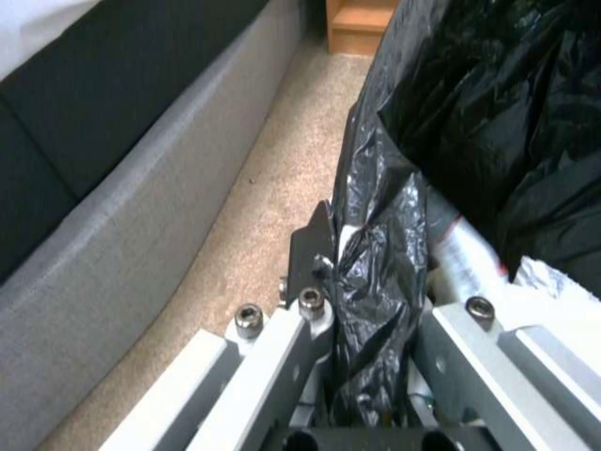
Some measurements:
Guess how far the point at (24, 240) is from the lens.
Estimated at 12.2 inches.
quick q: the point at (326, 186) under 50 inches from the cam? Reply YES or NO.
YES
What's the range from the camera to the point at (221, 259)?
About 20.1 inches from the camera.
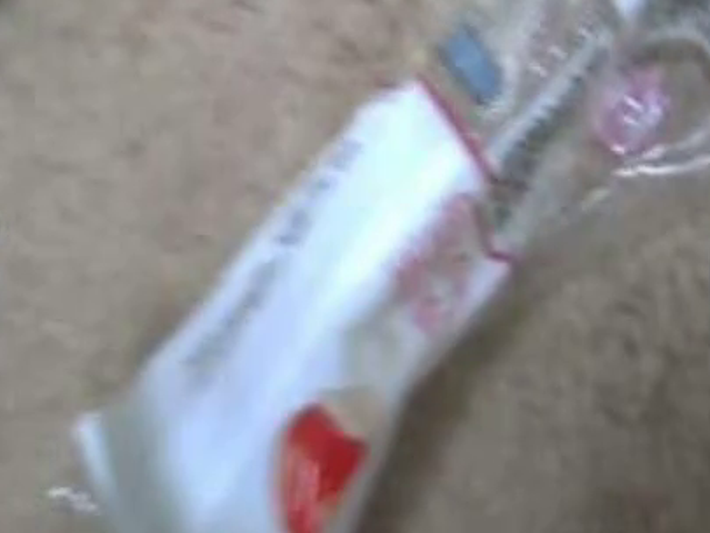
Guess how far the point at (174, 284) is from the lens.
Estimated at 6.2 inches.
quick q: the point at (148, 304) under 20 inches from the cam? Reply YES or NO.
YES
What's the range from the camera to the point at (540, 467)?
About 5.6 inches from the camera.
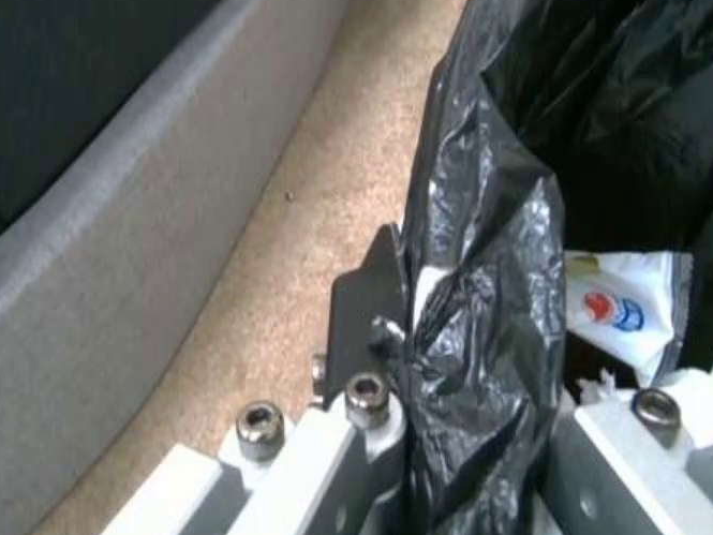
Guess how far the point at (220, 53) is from the lens.
Estimated at 18.6 inches.
quick q: the point at (107, 278) under 12 inches from the cam? Reply YES or NO.
NO
What's the range from the camera to the point at (68, 402)?
About 15.9 inches from the camera.
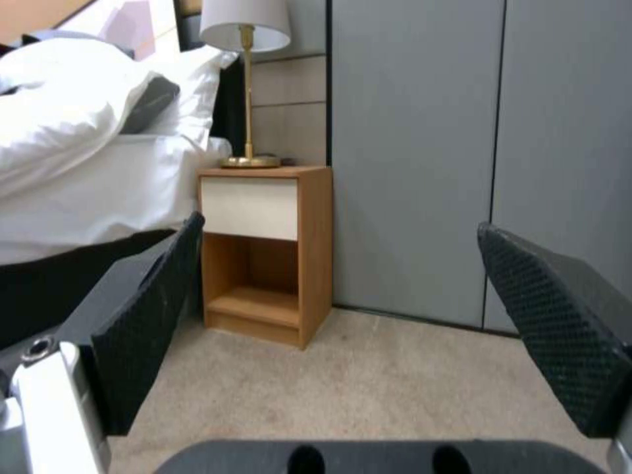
Guess how far the point at (18, 118) is from the lens.
Estimated at 23.8 inches.
quick q: the point at (356, 266) under 30 inches from the cam? Reply YES or NO.
NO
What's the range from the camera to the point at (407, 208)?
About 42.9 inches from the camera.
